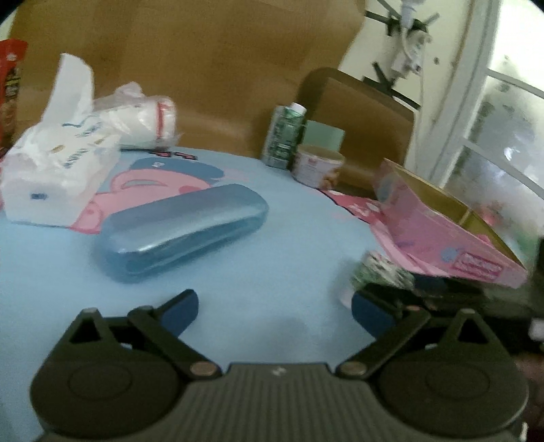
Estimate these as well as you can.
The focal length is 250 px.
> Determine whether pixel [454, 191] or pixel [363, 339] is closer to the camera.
pixel [363, 339]
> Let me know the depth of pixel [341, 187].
455 mm
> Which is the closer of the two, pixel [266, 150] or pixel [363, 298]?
pixel [363, 298]
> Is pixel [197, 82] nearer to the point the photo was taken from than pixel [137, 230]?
no
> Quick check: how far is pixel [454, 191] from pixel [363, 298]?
752 mm
